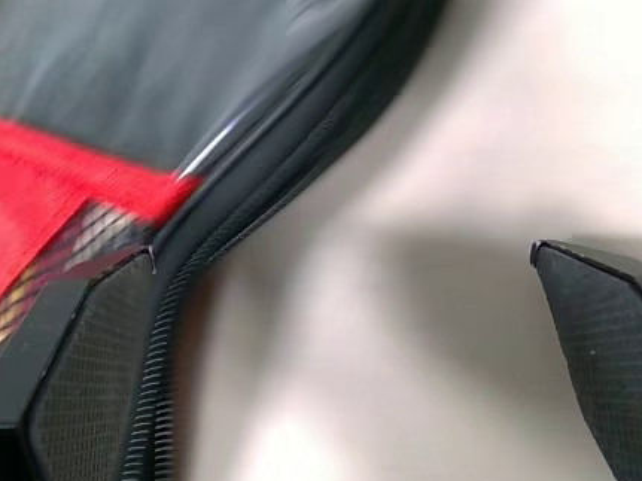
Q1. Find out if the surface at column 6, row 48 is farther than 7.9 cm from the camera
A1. yep

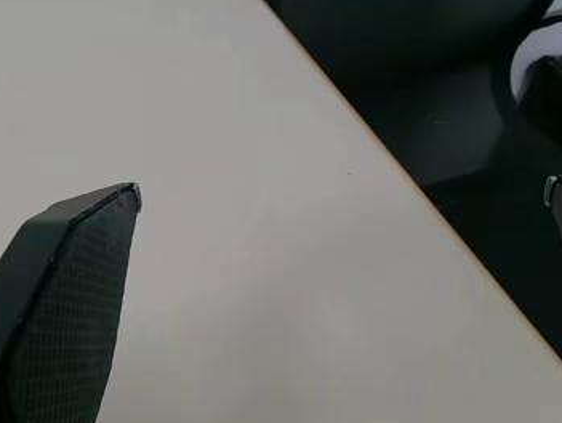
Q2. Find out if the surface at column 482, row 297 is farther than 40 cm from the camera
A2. nope

